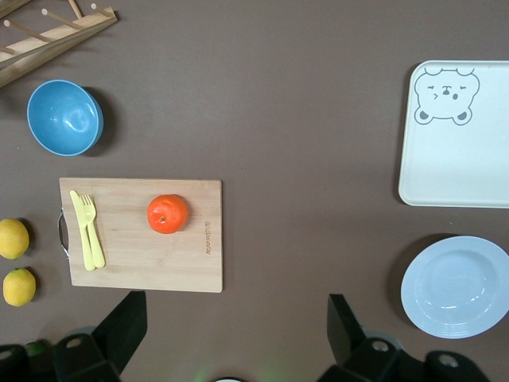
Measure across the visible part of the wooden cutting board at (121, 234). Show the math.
True span: about 32.3 cm
Edge pixels: (68, 233), (221, 236)
Span in pixels = sqrt((221 - 68)^2 + (236 - 233)^2) = 153 px
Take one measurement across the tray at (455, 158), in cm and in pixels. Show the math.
True span: about 26.8 cm
Edge pixels: (453, 206), (455, 61)
Span in pixels = sqrt((455 - 453)^2 + (206 - 61)^2) = 145 px
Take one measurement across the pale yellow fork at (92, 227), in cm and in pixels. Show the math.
True span: about 15.4 cm
Edge pixels: (86, 195), (100, 266)
Span in pixels = sqrt((100 - 86)^2 + (266 - 195)^2) = 72 px
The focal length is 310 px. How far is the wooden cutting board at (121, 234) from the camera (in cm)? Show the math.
Depth = focal length * true span / span in pixels = 310 * 32.3 / 153 = 65.4 cm
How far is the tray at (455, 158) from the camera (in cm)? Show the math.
Depth = focal length * true span / span in pixels = 310 * 26.8 / 145 = 57.3 cm
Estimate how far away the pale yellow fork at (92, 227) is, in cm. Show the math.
Depth = focal length * true span / span in pixels = 310 * 15.4 / 72 = 66.3 cm
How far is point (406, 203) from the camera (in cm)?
60.4
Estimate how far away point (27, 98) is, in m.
0.603
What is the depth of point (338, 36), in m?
0.551
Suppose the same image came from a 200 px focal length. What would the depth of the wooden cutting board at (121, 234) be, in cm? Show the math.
Depth = focal length * true span / span in pixels = 200 * 32.3 / 153 = 42.2 cm
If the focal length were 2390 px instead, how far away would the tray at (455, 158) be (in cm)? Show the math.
Depth = focal length * true span / span in pixels = 2390 * 26.8 / 145 = 441.7 cm
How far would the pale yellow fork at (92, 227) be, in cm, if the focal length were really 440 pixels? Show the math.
Depth = focal length * true span / span in pixels = 440 * 15.4 / 72 = 94.1 cm
